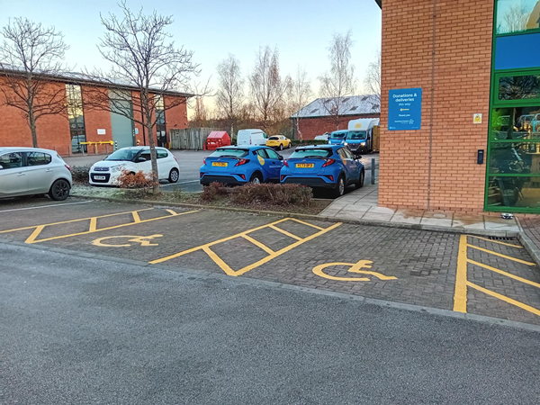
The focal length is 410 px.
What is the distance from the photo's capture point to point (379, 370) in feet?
10.6

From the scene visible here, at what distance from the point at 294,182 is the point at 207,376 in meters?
8.85

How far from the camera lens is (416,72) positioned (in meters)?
9.60

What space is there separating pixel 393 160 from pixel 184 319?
24.6 feet

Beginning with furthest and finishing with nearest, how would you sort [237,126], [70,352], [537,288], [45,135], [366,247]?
[237,126] → [45,135] → [366,247] → [537,288] → [70,352]

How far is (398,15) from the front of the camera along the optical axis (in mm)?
9656

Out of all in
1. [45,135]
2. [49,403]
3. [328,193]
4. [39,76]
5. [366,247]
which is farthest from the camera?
[45,135]

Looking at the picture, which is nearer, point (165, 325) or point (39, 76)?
point (165, 325)

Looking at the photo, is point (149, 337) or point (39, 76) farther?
point (39, 76)

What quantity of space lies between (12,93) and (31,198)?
19220mm

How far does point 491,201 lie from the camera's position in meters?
9.38

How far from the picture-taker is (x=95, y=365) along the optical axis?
328cm

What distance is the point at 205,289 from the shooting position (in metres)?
5.04

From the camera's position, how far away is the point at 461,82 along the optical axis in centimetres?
921

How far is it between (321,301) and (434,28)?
7.61 meters

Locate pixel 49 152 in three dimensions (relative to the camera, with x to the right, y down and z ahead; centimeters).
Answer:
(-664, -150, 1227)

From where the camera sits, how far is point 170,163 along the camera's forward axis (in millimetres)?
16641

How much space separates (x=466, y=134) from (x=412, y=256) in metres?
4.25

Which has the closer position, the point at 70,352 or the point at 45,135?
the point at 70,352

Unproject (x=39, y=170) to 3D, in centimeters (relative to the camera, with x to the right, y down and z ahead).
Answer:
(-662, -92, 1171)

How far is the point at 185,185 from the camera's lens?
1563 cm

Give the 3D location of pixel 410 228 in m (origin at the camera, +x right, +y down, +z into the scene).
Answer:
(2.99, 0.54, 8.66)

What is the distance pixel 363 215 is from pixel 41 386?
303 inches
